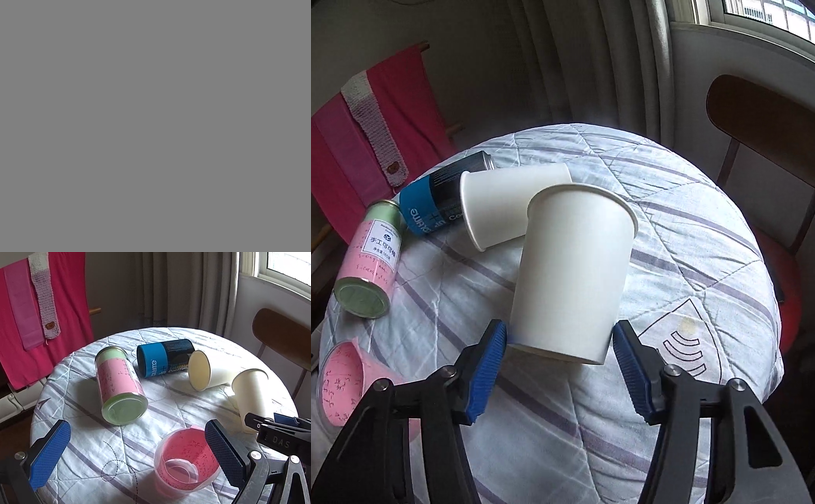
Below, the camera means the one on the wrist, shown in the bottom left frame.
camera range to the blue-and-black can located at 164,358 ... 29.2 centimetres
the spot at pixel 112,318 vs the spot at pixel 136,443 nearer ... the spot at pixel 136,443
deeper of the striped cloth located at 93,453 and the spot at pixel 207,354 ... the spot at pixel 207,354
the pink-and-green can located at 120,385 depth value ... 20.9 centimetres
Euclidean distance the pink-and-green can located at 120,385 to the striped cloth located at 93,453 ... 10.2 centimetres
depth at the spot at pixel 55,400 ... 25.6 centimetres
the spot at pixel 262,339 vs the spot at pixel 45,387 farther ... the spot at pixel 262,339
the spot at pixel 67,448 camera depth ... 18.8 centimetres
